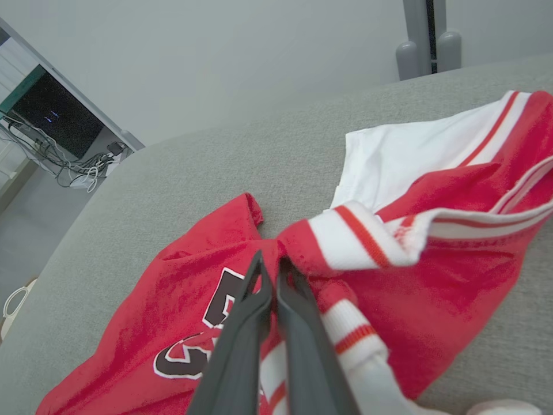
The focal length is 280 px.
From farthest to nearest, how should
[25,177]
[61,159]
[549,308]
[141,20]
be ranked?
[25,177] → [61,159] → [141,20] → [549,308]

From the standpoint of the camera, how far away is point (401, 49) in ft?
1.766

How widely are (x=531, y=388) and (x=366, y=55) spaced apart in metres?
0.594

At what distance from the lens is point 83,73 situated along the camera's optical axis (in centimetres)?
81.6

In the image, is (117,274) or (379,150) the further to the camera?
(117,274)

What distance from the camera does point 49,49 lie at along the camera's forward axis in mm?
770

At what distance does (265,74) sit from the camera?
67.3 centimetres

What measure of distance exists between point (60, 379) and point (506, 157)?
0.410 meters

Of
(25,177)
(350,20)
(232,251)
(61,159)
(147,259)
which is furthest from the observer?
(25,177)

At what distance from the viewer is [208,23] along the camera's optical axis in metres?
0.606

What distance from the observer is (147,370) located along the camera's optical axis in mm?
193

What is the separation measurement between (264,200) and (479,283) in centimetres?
18.3

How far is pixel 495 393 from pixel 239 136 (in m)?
0.357

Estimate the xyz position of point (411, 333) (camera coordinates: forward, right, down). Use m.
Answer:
(0.136, 0.064, 0.060)

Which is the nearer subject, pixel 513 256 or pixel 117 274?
pixel 513 256

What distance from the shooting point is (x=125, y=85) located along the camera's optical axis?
817 mm

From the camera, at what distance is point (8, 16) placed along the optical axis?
0.701 meters

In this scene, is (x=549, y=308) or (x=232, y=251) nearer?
(x=549, y=308)

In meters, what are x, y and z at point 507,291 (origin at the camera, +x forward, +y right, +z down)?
(0.145, 0.117, 0.042)

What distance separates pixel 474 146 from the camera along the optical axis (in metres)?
0.187

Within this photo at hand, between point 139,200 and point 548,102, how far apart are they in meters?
0.435

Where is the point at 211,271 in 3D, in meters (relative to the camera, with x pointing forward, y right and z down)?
(0.216, -0.049, 0.049)
